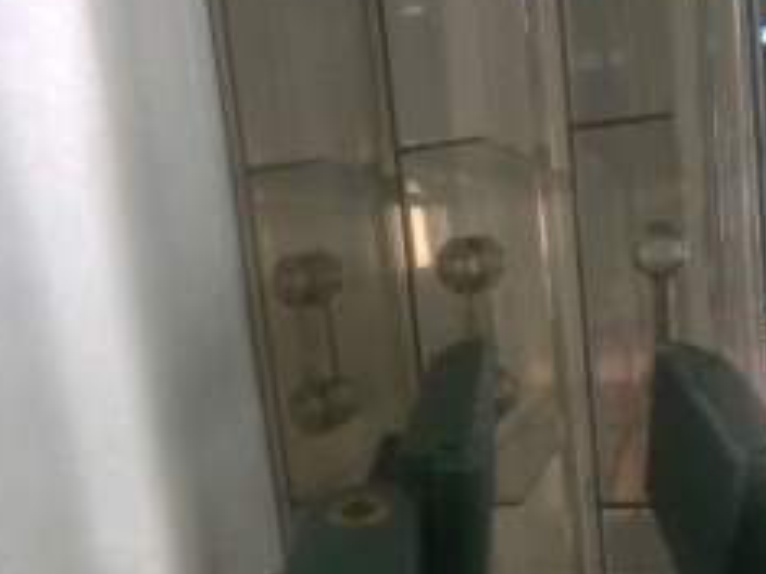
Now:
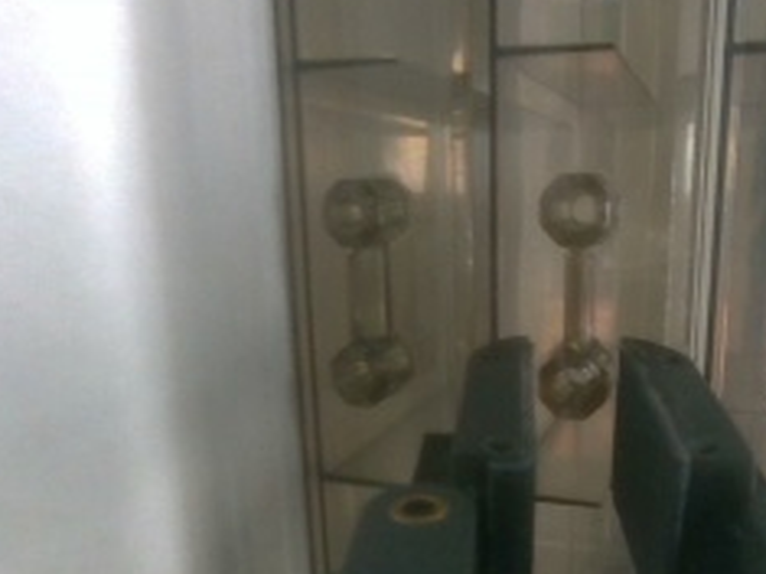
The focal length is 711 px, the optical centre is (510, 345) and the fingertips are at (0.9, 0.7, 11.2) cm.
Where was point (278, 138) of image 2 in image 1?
[235, 226]
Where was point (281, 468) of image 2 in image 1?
[257, 496]
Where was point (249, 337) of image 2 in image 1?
[221, 384]
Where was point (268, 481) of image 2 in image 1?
[246, 507]
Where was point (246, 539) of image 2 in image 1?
[230, 556]
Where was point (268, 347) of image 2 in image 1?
[239, 394]
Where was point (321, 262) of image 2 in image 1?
[276, 322]
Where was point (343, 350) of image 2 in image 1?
[298, 390]
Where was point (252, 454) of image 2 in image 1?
[230, 483]
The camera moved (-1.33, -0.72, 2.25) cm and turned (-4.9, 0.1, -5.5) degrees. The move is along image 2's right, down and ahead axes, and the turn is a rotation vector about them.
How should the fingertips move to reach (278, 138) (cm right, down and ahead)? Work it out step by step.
Same point in image 1: (235, 226)
Lens distortion: small
Corrected for the turn = (235, 226) rotated by (4.9, -0.1, 5.5) degrees = (244, 136)
Parallax in x = 244 - 278 = -34 px
Pixels from centre = 244 - 510 = -266 px
Depth = (focal length × move right - pixels from centre × move ahead) / parallax = (711 × (-1.33) - (-266) × 2.25) / (-34) = (-945.63 - (-598.5)) / (-34) = -347.13 / (-34) = 10.2 cm
Right of the camera = (x - centre x) × depth / focal length = (278 - 510) × 10.2 / 711 = -3.3 cm
Down from the camera = (y - centre y) × depth / focal length = (138 - 345) × 10.2 / 711 = -3.0 cm
Offset = (right, down, depth) - fingertips = (-3.3, -3.0, 10.2) - (0.9, 0.7, 11.2) = (-4.2, -3.7, -1.0) cm
Would the fingertips close on that exact spot? no
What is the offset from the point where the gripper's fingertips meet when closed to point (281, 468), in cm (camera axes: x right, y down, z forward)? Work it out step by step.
Same point in image 1: (257, 496)
Lens distortion: small
Corrected for the turn = (257, 496) rotated by (4.9, -0.1, 5.5) degrees = (249, 409)
Parallax in y = 409 - 468 = -59 px
Pixels from centre = 409 - 345 = 64 px
Depth = (focal length × move down - pixels from centre × move ahead) / parallax = (711 × (-0.72) - 64 × 2.25) / (-59) = (-511.92 - 144) / (-59) = -655.92 / (-59) = 11.1 cm
Right of the camera = (x - centre x) × depth / focal length = (281 - 510) × 11.1 / 711 = -3.6 cm
Down from the camera = (y - centre y) × depth / focal length = (468 - 345) × 11.1 / 711 = 1.9 cm
Offset = (right, down, depth) - fingertips = (-3.6, 1.9, 11.1) - (0.9, 0.7, 11.2) = (-4.5, 1.2, -0.1) cm
Would the fingertips close on that exact spot? maybe
